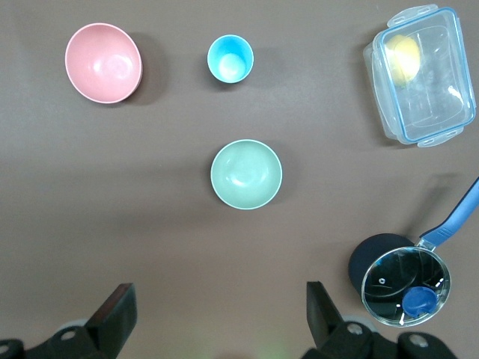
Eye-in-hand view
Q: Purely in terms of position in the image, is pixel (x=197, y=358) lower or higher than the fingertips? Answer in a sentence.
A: In the image, pixel (x=197, y=358) appears lower than the fingertips.
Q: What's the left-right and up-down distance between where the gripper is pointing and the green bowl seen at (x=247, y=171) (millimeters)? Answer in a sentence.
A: Pointing the fingers straight at the green bowl calls for a shift of 27 mm right and 29 mm up.
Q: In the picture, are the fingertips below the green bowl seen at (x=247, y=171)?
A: Yes.
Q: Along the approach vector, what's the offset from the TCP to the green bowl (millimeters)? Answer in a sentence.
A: The approach-axis offset between the TCP and the green bowl is 429 mm.
